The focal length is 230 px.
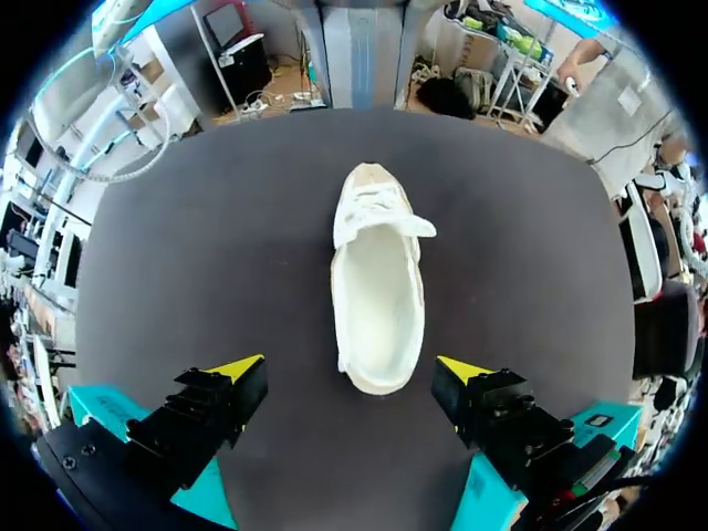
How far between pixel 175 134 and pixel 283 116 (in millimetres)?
1741

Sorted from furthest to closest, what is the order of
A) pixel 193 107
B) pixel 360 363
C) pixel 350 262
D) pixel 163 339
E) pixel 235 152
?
pixel 193 107
pixel 235 152
pixel 163 339
pixel 350 262
pixel 360 363

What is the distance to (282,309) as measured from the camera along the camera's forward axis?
0.309m

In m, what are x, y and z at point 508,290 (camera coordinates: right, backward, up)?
(0.240, -0.301, -0.029)

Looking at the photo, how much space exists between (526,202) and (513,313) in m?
0.217

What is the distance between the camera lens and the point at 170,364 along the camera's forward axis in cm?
28.9

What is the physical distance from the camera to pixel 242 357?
292 mm

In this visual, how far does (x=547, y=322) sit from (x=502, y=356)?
0.111 meters

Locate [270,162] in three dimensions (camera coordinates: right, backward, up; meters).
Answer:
(-0.148, -0.377, 0.200)

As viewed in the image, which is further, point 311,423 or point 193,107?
point 193,107

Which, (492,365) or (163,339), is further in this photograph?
(163,339)

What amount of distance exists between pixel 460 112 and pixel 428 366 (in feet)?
6.049

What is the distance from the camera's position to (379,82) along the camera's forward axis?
0.566 m

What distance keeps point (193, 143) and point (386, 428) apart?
70.5cm

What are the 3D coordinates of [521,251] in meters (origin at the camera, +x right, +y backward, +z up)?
(0.284, -0.315, 0.033)

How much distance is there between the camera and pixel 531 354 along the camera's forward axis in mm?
271

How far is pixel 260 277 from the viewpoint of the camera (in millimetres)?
321

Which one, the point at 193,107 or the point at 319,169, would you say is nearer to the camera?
the point at 319,169

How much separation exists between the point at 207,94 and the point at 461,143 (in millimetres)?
1982

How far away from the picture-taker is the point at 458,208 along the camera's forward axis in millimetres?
338

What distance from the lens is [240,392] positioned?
0.075m

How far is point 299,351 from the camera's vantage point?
0.963 feet

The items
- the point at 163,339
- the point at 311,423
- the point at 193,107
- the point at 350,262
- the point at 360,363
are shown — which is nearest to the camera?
the point at 360,363
